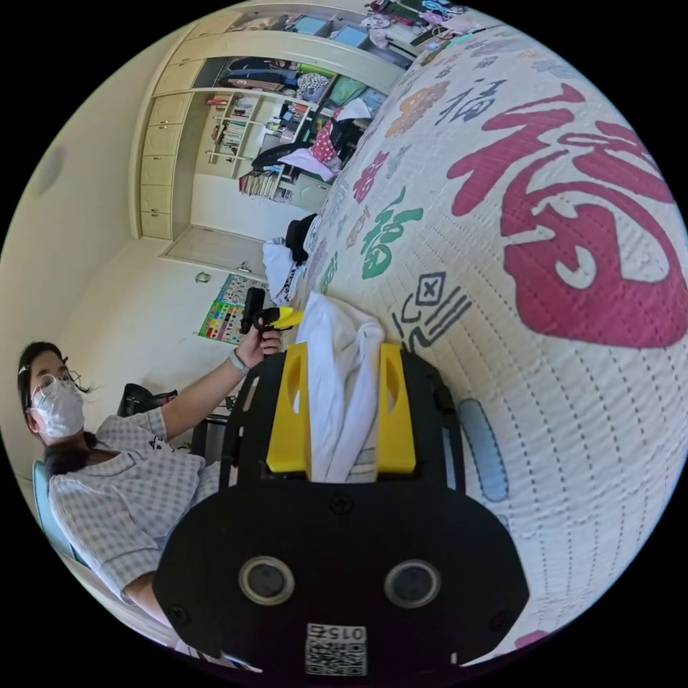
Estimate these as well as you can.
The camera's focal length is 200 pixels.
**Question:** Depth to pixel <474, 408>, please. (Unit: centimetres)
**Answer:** 9.0 centimetres or so.

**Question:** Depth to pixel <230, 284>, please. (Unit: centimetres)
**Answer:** 211.9 centimetres or so.

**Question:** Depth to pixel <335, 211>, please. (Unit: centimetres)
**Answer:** 50.7 centimetres or so.

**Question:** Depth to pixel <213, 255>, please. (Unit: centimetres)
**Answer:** 219.7 centimetres or so.

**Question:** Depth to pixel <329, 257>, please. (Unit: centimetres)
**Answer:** 44.2 centimetres or so.

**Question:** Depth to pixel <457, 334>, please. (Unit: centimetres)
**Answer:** 10.9 centimetres or so.

